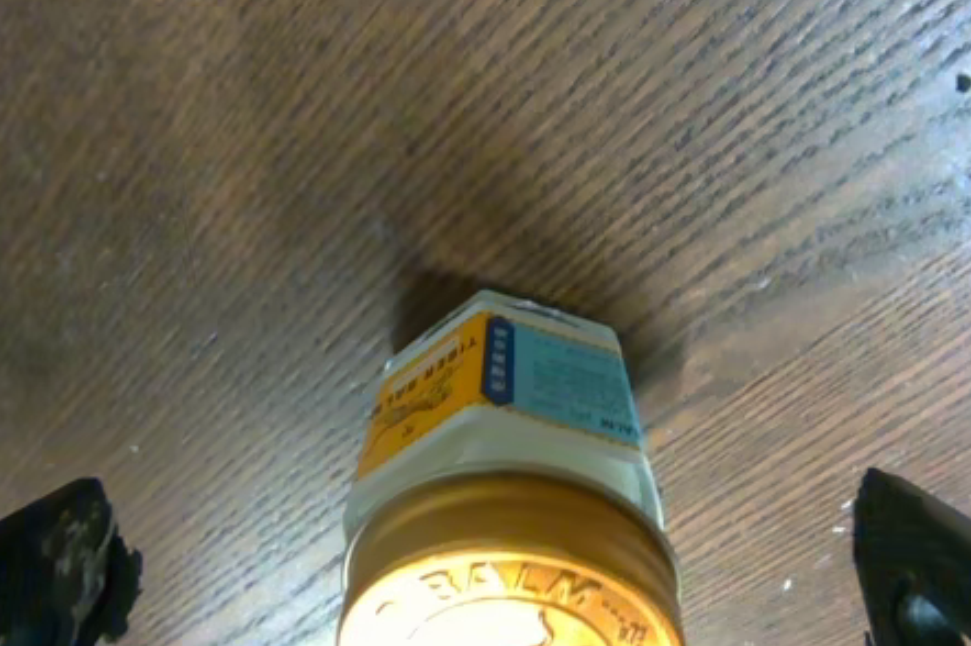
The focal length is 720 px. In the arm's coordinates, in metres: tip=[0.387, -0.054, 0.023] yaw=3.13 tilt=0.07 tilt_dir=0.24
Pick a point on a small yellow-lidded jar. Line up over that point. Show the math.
Small yellow-lidded jar: at (510, 557)
Where the gripper would land: (469, 382)
Offset right in the picture ≈ 0.007 m
Offset up in the picture ≈ 0.015 m (as if seen from straight overhead; perspective puts the point's pixel below the landing spot)
Picture right, in the arm's axes = (cos(yaw), sin(yaw)) = (cos(3.13), sin(3.13)) = (-1.000, 0.012)
Picture up, in the arm's axes = (-sin(yaw), cos(yaw)) = (-0.012, -1.000)
Move = offset right × picture right + offset up × picture up = 0.007 × (-1.000, 0.012) + 0.015 × (-0.012, -1.000) = (-0.007, -0.015) m
New position = tip + move = (0.387, -0.054) + (-0.007, -0.015) = (0.380, -0.069) m
Distance to move = √((-0.007)² + (-0.015)²) = 0.017 m
Already lined up (within 0.02 m)? 0.017 < 0.02, so yes
